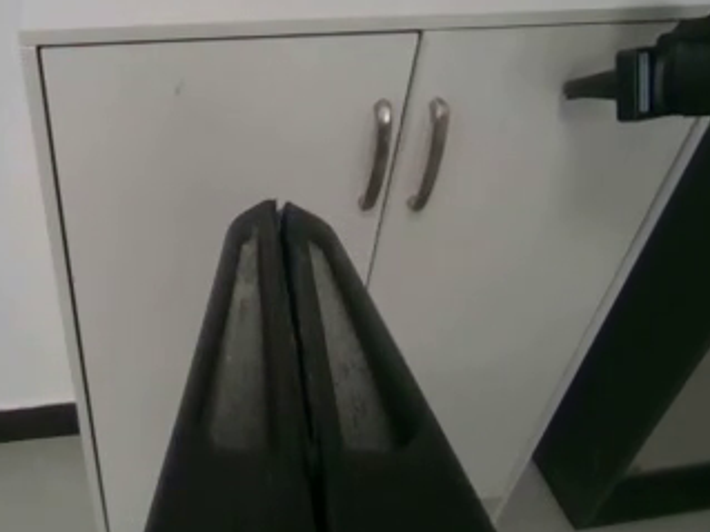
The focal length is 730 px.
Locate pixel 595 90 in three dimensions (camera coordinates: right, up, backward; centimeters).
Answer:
(15.3, 11.5, -51.1)

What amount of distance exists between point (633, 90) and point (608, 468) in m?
0.66

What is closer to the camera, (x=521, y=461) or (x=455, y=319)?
(x=455, y=319)

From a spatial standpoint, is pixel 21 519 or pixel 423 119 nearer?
pixel 423 119

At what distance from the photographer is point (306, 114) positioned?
48.8cm

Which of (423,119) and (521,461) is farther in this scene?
(521,461)

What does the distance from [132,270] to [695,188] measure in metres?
0.59

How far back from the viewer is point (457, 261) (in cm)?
63.7

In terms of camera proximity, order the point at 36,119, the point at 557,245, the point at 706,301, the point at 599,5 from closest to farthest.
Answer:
the point at 36,119
the point at 599,5
the point at 557,245
the point at 706,301

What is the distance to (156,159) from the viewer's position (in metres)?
0.47

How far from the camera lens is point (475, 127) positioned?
0.55 meters

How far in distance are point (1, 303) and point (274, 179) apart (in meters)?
0.52

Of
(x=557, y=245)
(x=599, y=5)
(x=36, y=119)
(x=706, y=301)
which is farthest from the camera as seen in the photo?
(x=706, y=301)

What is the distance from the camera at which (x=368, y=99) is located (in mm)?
497

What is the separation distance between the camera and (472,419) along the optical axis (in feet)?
2.67

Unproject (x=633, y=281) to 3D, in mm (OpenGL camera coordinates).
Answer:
(313, -18, -911)

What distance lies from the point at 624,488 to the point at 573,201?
0.58 metres

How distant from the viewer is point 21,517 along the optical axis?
941 mm

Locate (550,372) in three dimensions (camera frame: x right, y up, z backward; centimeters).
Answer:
(19.4, -10.9, -79.3)

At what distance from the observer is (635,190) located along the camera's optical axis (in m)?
0.65

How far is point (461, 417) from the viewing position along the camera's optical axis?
31.58 inches

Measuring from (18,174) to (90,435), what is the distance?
31.1 cm

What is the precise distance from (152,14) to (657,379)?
72.1 cm
